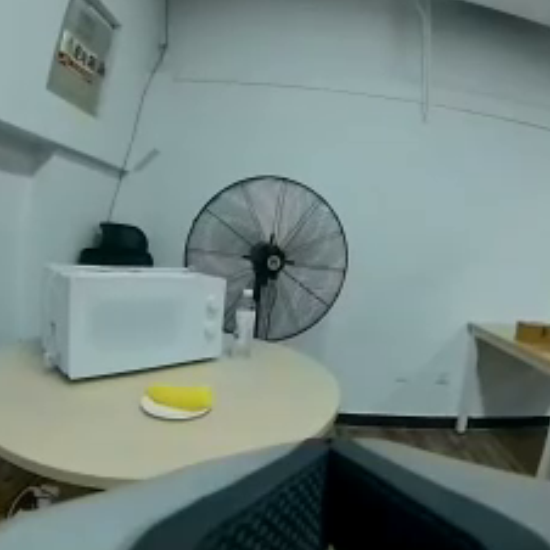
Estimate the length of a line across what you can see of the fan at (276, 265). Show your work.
Physical size ≈ 77.4 cm
Endpoints: (229, 188), (313, 325)
Apparent size = sqrt((313 - 229)^2 + (325 - 188)^2) = 161 px
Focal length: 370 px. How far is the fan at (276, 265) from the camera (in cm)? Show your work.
Distance from the camera = focal length * physical size / apparent size = 370 * 77.4 / 161 = 177.9 cm
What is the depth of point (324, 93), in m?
2.207
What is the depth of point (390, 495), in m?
0.080
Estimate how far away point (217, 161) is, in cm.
218.9
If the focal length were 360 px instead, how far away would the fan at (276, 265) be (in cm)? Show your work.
Distance from the camera = focal length * physical size / apparent size = 360 * 77.4 / 161 = 173.1 cm
